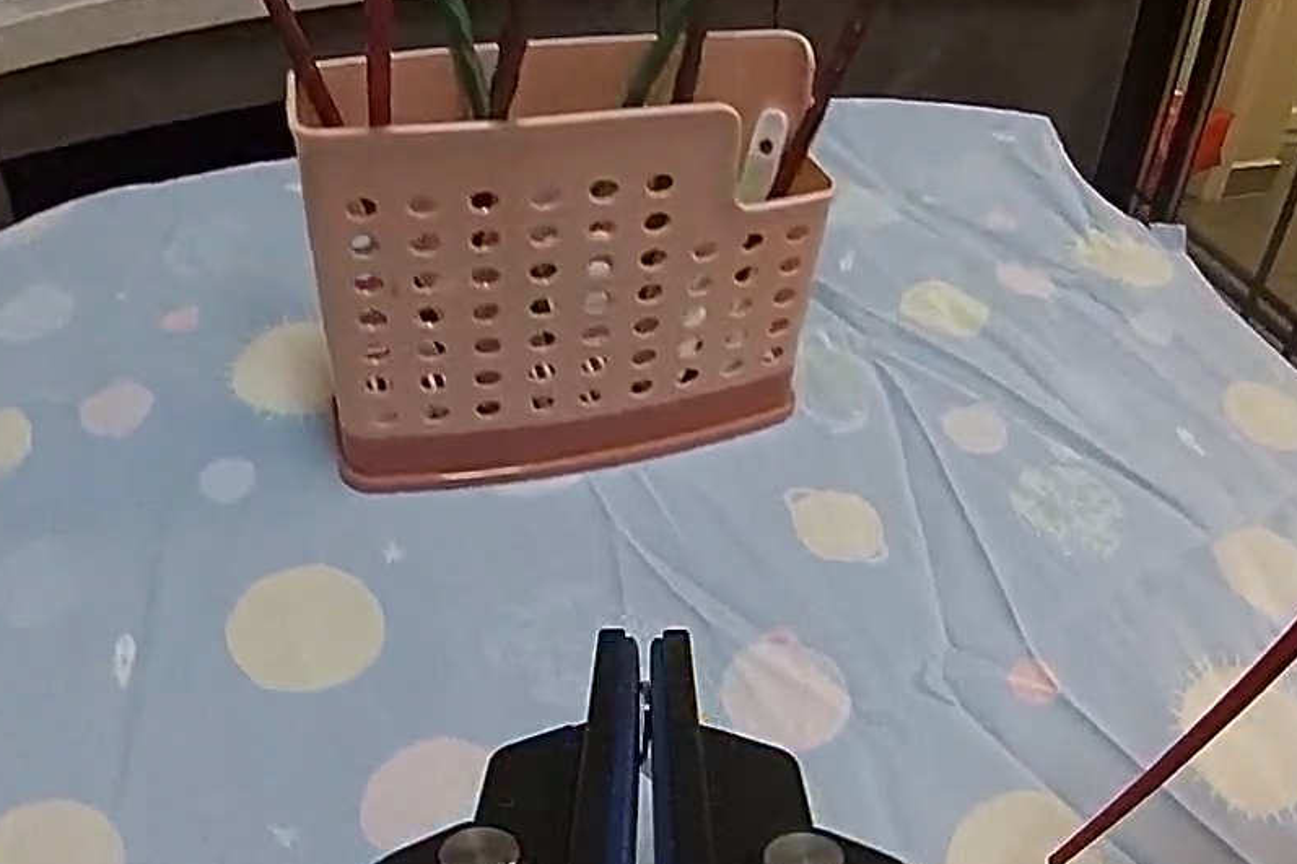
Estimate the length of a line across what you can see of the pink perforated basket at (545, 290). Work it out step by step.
Actual span ≈ 17.8 cm
Edge pixels: (317, 285), (826, 214)
Span in the image = sqrt((826 - 317)^2 + (285 - 214)^2) = 514 px
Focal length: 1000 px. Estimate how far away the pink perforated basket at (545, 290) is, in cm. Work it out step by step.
Distance = focal length * actual span / span in the image = 1000 * 17.8 / 514 = 34.6 cm
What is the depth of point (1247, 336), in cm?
48.8
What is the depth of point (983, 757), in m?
0.291
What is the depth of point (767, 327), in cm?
37.8
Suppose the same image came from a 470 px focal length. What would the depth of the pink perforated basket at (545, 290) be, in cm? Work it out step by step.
Distance = focal length * actual span / span in the image = 470 * 17.8 / 514 = 16.3 cm
